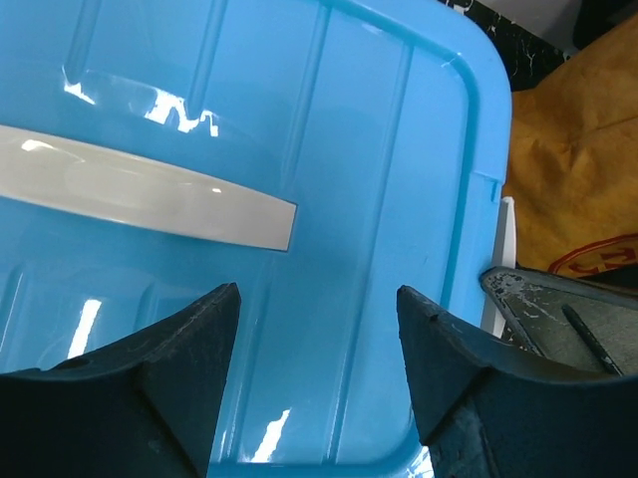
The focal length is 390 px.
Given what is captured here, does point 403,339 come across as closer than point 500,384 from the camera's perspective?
No

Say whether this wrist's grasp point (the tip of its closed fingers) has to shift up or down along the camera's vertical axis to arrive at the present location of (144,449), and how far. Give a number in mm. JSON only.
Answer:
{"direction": "down", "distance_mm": 20}

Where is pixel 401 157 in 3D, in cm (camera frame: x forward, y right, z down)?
(18.4, 3.8, -4.0)

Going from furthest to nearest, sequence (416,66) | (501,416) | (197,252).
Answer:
(416,66), (197,252), (501,416)

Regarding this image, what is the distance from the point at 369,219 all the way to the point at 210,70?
0.094 m

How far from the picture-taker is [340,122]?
176 mm

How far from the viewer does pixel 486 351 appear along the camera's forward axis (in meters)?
0.084

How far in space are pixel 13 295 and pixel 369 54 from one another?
17.6 cm

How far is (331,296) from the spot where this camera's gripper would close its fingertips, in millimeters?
28

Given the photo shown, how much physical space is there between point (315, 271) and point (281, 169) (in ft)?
0.155

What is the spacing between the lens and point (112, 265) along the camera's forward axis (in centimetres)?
15.1

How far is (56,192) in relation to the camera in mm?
143

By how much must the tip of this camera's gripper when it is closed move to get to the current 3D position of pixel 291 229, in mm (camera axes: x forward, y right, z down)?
(22, -11, -25)

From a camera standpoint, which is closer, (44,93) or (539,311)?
(44,93)

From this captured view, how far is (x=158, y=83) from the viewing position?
157 millimetres

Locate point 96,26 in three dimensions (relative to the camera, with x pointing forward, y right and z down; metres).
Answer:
(0.149, -0.087, -0.084)

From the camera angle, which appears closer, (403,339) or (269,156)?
(403,339)

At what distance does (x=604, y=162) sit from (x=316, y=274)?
0.799 ft

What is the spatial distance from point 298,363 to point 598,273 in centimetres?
30.8

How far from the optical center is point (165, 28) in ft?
0.511

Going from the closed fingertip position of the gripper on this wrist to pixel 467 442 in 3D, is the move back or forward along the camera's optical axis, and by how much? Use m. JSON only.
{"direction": "back", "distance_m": 0.070}

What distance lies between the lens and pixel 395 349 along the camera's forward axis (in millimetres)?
187

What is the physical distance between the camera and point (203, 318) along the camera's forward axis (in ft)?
0.354

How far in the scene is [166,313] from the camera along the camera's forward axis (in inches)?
6.11

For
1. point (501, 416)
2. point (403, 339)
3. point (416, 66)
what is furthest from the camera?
point (416, 66)

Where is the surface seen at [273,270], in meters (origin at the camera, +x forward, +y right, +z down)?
(0.168, -0.020, 0.012)

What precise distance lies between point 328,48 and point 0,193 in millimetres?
142
